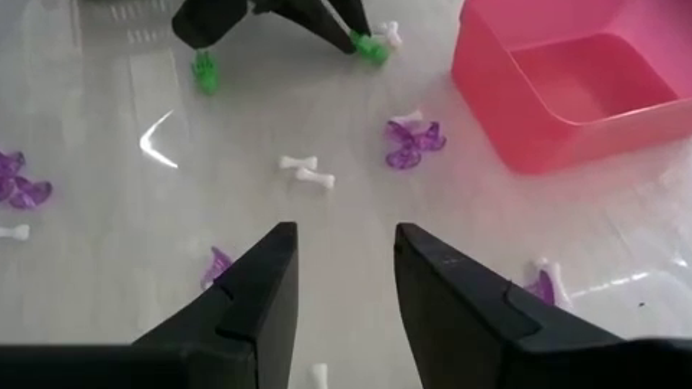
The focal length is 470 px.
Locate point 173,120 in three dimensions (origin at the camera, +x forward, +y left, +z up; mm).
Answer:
(313, 118, 51)

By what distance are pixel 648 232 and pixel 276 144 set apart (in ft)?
0.807

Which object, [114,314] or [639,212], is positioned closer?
[114,314]

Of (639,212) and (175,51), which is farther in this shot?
(175,51)

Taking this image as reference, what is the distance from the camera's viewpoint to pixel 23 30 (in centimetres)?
33.9

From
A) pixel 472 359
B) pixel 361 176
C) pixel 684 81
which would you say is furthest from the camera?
pixel 684 81

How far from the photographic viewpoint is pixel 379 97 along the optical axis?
0.344 m

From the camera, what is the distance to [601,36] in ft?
1.313

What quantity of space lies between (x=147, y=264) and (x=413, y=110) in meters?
0.206

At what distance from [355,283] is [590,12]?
0.289m

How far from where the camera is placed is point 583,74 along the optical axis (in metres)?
0.377

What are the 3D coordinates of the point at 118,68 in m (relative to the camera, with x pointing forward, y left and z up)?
(0.330, 0.167, 0.093)

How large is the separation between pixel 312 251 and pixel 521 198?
0.466ft

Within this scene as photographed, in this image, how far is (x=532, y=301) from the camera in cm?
7.3

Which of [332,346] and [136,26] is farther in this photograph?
[136,26]

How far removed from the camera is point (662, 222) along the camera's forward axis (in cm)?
31.8

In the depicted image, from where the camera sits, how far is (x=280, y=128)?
0.320m

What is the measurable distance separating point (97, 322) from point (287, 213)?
12.0 cm

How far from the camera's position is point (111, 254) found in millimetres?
263

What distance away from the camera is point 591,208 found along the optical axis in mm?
317

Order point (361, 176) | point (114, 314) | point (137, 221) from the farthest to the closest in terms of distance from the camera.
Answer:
1. point (361, 176)
2. point (137, 221)
3. point (114, 314)

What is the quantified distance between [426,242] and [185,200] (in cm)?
22.1

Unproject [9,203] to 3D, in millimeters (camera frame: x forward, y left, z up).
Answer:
(269, 203, -6)
